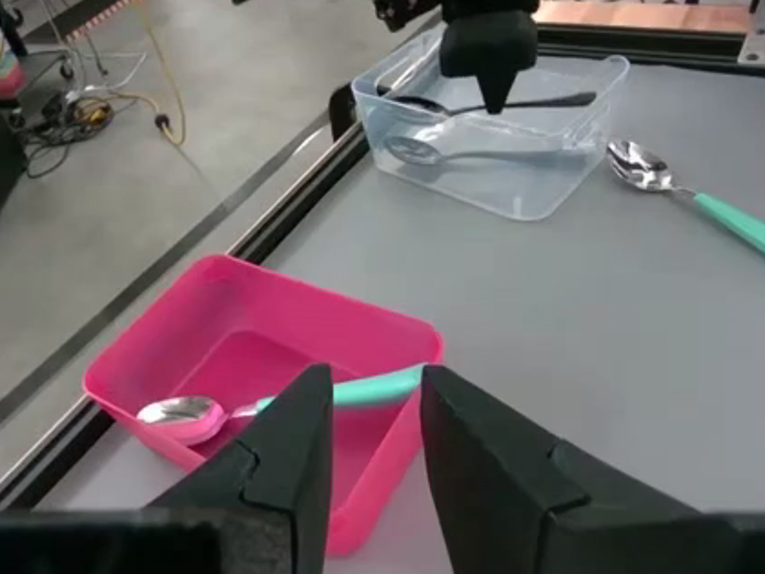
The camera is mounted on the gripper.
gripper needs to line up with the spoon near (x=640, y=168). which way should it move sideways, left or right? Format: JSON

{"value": "right"}

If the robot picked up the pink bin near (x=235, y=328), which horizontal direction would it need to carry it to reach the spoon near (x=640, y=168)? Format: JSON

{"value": "right"}

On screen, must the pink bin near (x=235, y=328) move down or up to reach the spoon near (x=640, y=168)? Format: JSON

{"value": "up"}

